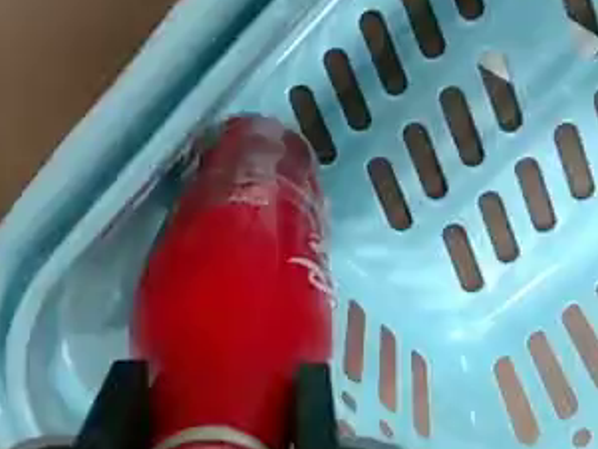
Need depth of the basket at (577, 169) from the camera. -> The depth is 33.4 cm.
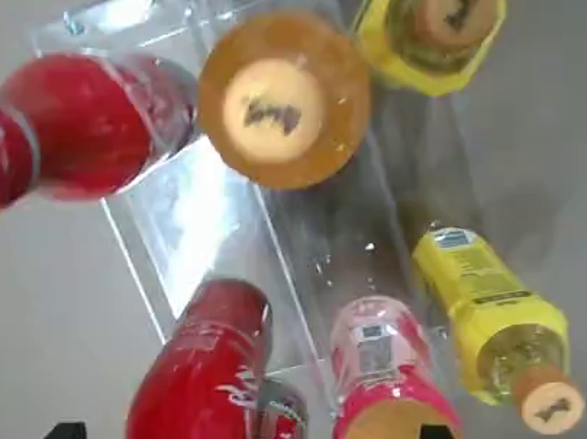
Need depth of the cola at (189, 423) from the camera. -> The depth is 20.4 cm.
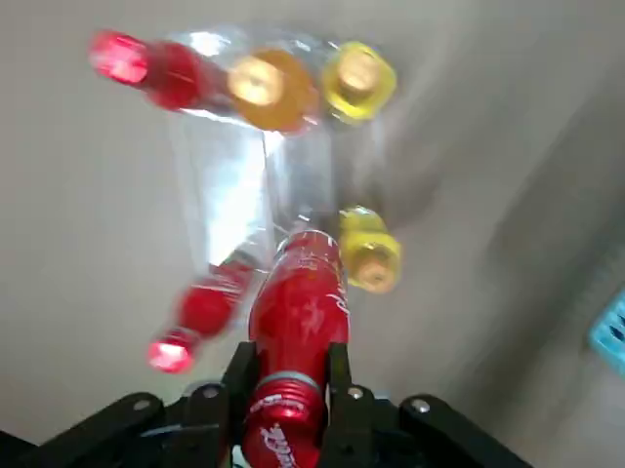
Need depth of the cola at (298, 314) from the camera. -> The depth is 16.8 cm.
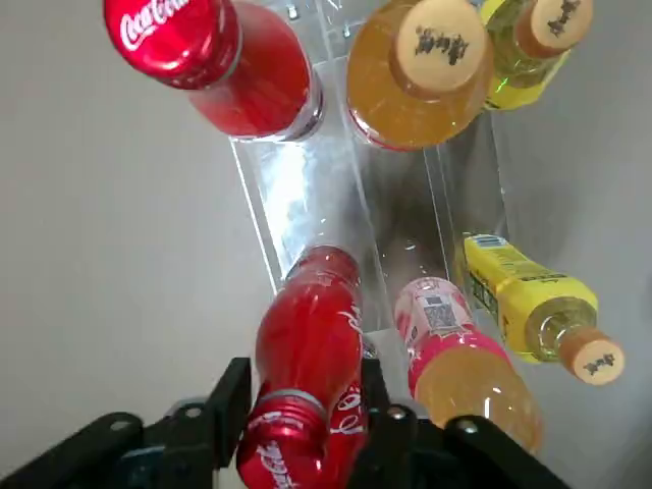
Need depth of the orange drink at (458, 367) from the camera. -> The depth is 22.6 cm.
